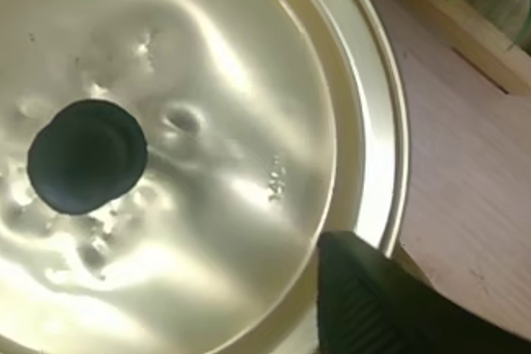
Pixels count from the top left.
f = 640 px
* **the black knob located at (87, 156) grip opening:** 3 cm.
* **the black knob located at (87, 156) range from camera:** 15 cm.
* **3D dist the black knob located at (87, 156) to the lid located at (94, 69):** 3 cm.
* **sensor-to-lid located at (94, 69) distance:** 18 cm.
